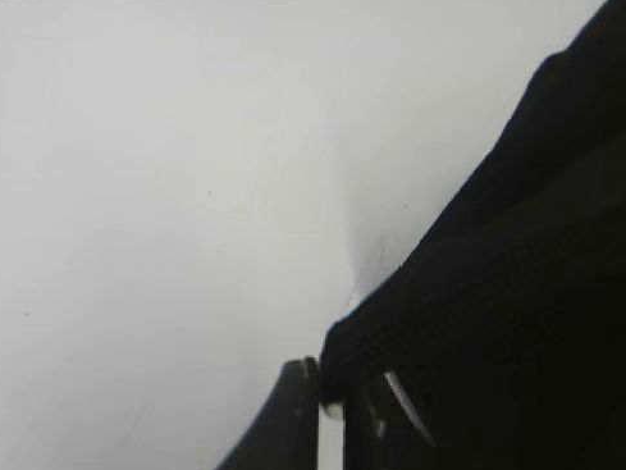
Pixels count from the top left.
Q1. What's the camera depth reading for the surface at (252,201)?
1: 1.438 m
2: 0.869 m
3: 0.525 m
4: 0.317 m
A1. 4

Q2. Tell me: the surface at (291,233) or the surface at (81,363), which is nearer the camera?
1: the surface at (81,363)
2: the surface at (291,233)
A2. 1

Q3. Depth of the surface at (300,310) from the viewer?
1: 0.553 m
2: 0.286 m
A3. 2

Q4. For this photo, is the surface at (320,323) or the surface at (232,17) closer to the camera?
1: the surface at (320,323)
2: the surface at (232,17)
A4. 1

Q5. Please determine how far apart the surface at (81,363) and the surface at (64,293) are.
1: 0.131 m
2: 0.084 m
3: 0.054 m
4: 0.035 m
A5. 4

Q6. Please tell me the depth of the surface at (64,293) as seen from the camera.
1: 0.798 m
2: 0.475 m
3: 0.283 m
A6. 3

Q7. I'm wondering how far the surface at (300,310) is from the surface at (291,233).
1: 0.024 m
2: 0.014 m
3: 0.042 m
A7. 3

